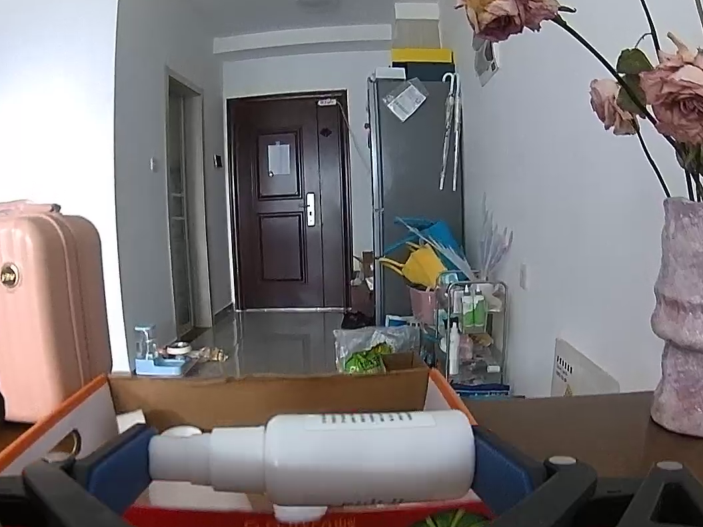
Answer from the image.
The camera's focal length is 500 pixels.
The real width of the white bottle is roughly 2.4 cm.
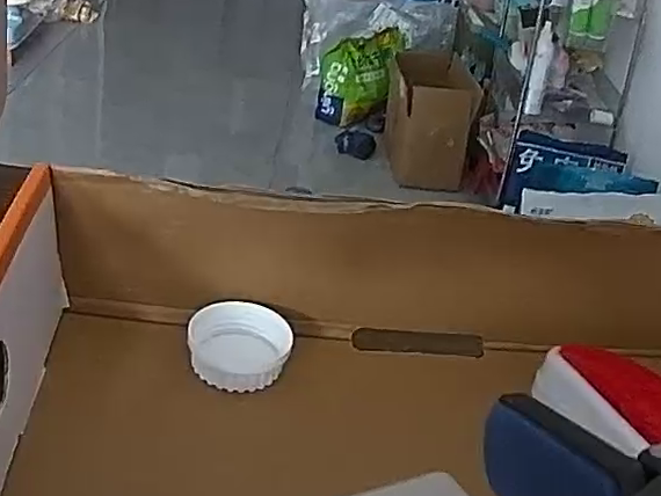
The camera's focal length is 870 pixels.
The real width of the white cap is roughly 4.1 cm.
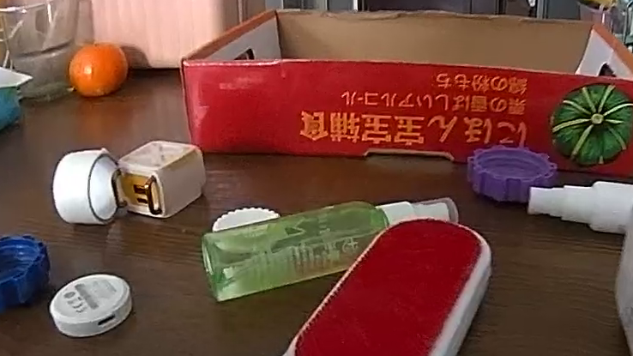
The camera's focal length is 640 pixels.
The real width of the purple cap is roughly 5.4 cm.
